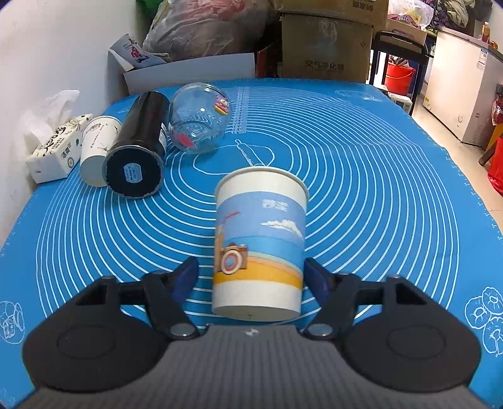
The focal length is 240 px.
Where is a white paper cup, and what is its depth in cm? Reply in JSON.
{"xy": [261, 202], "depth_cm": 13.7}
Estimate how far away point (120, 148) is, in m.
0.192
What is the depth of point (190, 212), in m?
0.219
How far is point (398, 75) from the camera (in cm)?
158.3
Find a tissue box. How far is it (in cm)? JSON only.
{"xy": [53, 161], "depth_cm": 25.1}
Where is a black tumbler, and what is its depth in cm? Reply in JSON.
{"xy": [133, 165], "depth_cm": 21.0}
